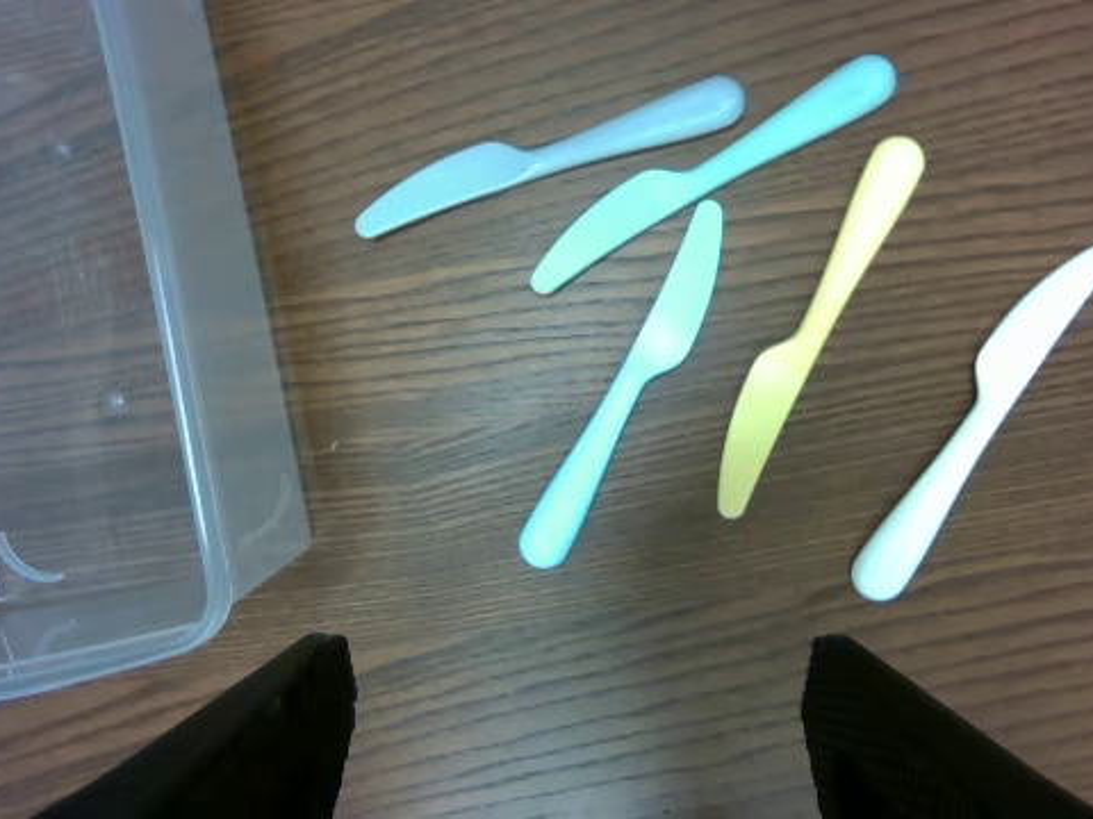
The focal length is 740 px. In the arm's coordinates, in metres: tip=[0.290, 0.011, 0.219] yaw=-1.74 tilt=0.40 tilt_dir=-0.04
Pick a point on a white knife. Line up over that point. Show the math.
White knife: at (1018, 344)
Where the gripper would land: (595, 471)
Gap right in the picture: about 0.174 m
Gap up in the picture: about 0.055 m
Picture right, in the arm's axes = (cos(yaw), sin(yaw)) = (cos(-1.74), sin(-1.74)) = (-0.168, -0.986)
Picture up, in the arm's axes = (-sin(yaw), cos(yaw)) = (0.986, -0.168)
Move = gap right * picture right + gap up * picture up = 0.174 * (-0.168, -0.986) + 0.055 * (0.986, -0.168) = (0.025, -0.181) m
New position = tip + move = (0.290, 0.011) + (0.025, -0.181) = (0.315, -0.170) m
Length of the move = sqrt(0.025^2 + (-0.181)^2) = 0.183 m
Lined up to begin with (within 0.02 m)? 0.183 >= 0.02, so no
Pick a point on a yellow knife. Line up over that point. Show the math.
Yellow knife: at (898, 160)
Where the gripper would land: (595, 471)
Gap right in the picture: about 0.124 m
Gap up in the picture: about 0.131 m
Picture right, in the arm's axes = (cos(yaw), sin(yaw)) = (cos(-1.74), sin(-1.74)) = (-0.168, -0.986)
Picture up, in the arm's axes = (-sin(yaw), cos(yaw)) = (0.986, -0.168)
Move = gap right * picture right + gap up * picture up = 0.124 * (-0.168, -0.986) + 0.131 * (0.986, -0.168) = (0.108, -0.144) m
New position = tip + move = (0.290, 0.011) + (0.108, -0.144) = (0.398, -0.133) m
Length of the move = sqrt(0.108^2 + (-0.144)^2) = 0.180 m
Lined up to begin with (within 0.02 m)? 0.180 >= 0.02, so no
